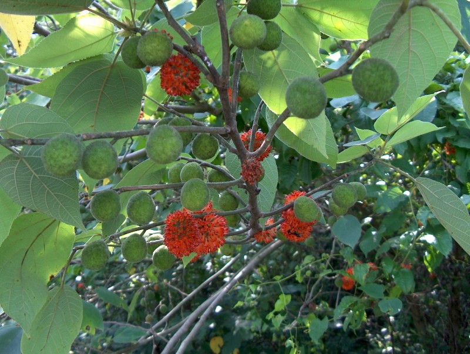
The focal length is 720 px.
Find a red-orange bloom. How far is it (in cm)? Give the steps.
Location: (181, 233)
Edges: (179, 210), (181, 256)
Span in the image = sqrt((181 - 179)**2 + (256 - 210)**2) = 46 px
Actual span ~ 3.0 cm
Distance from the camera = focal length * actual span / span in the image = 720 * 3.0 / 46 = 47.0 cm
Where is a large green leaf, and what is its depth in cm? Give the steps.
Location: (70, 43)
Edges: (10, 62), (113, 27)
Span in the image = sqrt((113 - 10)**2 + (62 - 27)**2) = 109 px
Actual span ~ 6.3 cm
Distance from the camera = focal length * actual span / span in the image = 720 * 6.3 / 109 = 41.6 cm
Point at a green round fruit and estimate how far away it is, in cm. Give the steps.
Location: (375, 79)
Edges: (352, 70), (396, 89)
Span in the image = sqrt((396 - 352)**2 + (89 - 70)**2) = 48 px
Actual span ~ 2.2 cm
Distance from the camera = focal length * actual span / span in the image = 720 * 2.2 / 48 = 33.0 cm
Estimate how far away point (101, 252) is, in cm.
44.9
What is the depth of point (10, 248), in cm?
44.2
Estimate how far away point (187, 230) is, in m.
0.466
